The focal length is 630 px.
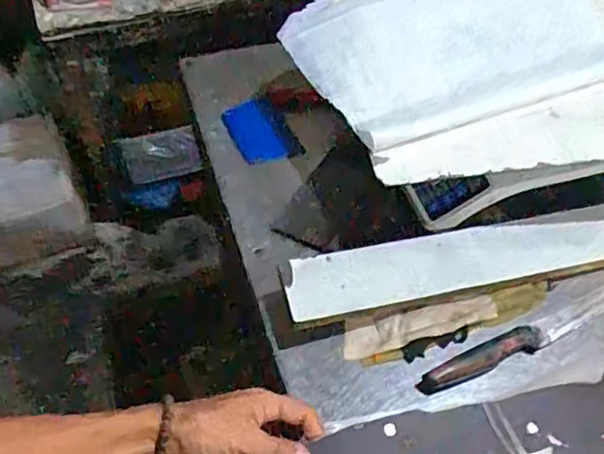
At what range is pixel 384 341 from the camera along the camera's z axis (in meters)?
0.635

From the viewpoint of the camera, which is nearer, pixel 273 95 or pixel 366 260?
pixel 366 260

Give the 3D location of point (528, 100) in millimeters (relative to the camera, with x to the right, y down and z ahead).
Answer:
(252, -141, 684)

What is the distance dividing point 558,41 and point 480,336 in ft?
1.234

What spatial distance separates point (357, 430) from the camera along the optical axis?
1.676 ft

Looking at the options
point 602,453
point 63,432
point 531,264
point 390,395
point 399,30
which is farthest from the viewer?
point 399,30

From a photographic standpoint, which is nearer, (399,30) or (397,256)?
(397,256)

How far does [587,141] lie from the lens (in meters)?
0.647

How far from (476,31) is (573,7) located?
15.5 cm

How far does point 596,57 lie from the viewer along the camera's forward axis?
72.6cm

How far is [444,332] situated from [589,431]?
16.7 centimetres

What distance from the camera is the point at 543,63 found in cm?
71.9

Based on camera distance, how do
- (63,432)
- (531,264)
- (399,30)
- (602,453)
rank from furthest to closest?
(399,30), (531,264), (602,453), (63,432)

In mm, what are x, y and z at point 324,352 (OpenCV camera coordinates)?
(23, 127, 633)

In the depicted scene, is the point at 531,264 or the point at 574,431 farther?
the point at 531,264

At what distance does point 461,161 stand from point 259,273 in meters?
0.259

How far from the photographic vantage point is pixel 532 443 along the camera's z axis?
0.510m

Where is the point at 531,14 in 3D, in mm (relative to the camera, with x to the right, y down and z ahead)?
(289, -268, 772)

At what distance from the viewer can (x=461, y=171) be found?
2.056 feet

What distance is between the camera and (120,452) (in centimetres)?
46.0

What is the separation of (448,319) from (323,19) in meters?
0.387

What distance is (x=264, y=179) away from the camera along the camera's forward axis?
0.765 metres

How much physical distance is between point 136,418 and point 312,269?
24.1cm
